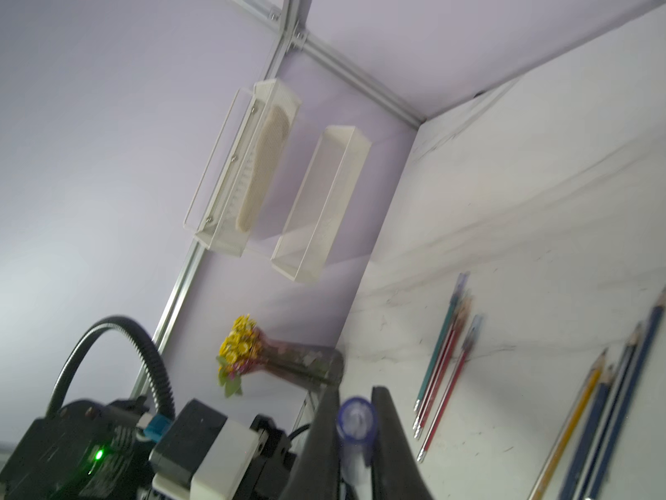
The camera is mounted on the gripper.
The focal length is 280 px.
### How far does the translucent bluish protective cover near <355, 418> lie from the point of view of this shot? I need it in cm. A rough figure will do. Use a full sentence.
Along the camera's viewing axis, the translucent bluish protective cover near <355, 418> is 8 cm out.

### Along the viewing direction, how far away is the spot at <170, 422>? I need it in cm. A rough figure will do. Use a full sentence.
The estimated depth of the spot at <170, 422> from the camera is 17 cm.

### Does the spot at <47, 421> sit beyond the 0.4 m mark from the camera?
No.

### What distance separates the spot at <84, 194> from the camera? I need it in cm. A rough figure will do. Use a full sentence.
In camera coordinates, the spot at <84, 194> has a depth of 61 cm.

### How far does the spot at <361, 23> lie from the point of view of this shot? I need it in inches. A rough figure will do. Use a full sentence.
The camera sees the spot at <361, 23> at a depth of 22 in.

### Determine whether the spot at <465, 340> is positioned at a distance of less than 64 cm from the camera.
Yes.

